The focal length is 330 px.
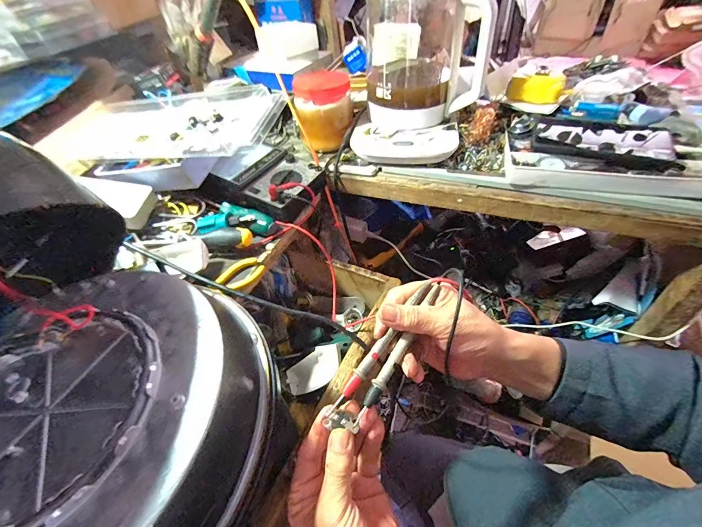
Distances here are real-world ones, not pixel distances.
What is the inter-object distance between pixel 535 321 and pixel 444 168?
0.406 metres

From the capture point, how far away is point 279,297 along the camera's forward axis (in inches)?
23.83

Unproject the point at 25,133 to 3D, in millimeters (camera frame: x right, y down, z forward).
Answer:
(-514, -206, 525)

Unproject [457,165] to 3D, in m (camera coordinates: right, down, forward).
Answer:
(0.161, -0.148, 0.503)

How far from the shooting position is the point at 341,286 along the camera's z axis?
0.564 meters

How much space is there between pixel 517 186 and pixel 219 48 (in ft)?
2.081

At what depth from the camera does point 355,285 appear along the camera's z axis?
54.0 centimetres

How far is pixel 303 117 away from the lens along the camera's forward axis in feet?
1.804

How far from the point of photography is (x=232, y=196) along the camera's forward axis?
0.491m

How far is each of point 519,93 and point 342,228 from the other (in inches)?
13.95

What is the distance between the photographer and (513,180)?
456 mm

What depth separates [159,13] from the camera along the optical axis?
59.1 centimetres

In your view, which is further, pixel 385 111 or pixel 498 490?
pixel 385 111

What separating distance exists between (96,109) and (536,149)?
0.685 m

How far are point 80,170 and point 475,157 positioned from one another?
24.40 inches

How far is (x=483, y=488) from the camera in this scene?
0.464m

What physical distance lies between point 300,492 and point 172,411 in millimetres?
129

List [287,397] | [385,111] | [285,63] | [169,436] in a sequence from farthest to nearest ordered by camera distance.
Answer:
[285,63], [385,111], [287,397], [169,436]

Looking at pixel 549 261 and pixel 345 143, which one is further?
pixel 549 261

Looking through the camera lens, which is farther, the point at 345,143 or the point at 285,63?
the point at 285,63

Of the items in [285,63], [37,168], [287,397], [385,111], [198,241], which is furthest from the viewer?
[285,63]

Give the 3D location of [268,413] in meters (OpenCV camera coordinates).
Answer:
(-0.066, 0.121, 0.267)

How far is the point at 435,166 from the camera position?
1.650 feet
